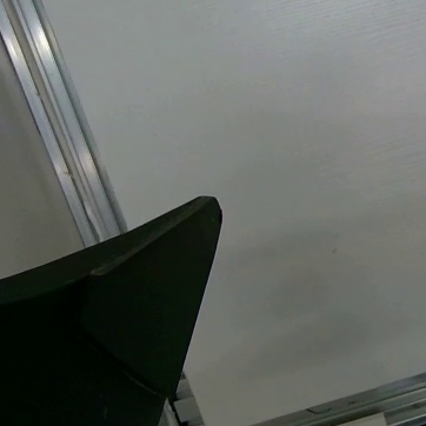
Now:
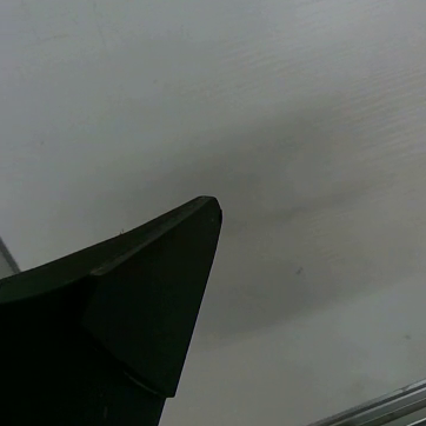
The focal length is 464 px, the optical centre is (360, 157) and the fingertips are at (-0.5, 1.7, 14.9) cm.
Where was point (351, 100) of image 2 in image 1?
[391, 129]
